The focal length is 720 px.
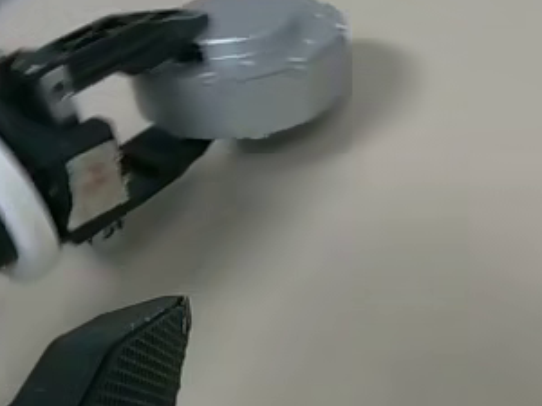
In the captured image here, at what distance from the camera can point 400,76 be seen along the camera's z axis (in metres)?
0.317

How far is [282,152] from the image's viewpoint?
1.032ft

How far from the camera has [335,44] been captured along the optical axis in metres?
0.295

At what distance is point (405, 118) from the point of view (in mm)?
296

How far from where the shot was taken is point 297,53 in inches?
11.28

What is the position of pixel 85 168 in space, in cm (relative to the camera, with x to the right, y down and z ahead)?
(-6.3, -1.2, 25.6)

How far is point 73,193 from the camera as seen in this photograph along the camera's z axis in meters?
0.256

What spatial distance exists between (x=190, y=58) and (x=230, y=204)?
62 mm

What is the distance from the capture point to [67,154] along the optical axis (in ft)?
0.817

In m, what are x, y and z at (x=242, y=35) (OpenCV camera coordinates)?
(-0.010, -0.065, 0.283)

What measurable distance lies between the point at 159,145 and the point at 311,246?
0.256 feet

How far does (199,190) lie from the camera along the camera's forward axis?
1.053ft

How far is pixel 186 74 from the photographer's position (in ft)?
0.931

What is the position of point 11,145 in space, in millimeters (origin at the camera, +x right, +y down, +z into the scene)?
(-85, -19, 246)

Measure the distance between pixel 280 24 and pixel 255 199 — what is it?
0.234ft
